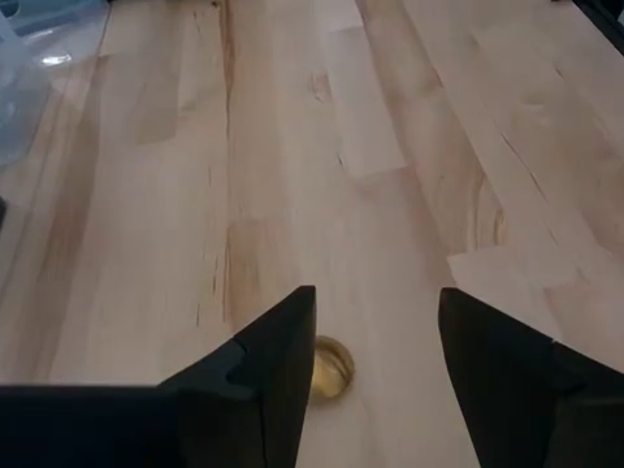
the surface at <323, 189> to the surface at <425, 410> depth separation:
95 mm.
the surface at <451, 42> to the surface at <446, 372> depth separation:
156 mm.
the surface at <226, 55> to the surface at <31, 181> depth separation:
57 mm.
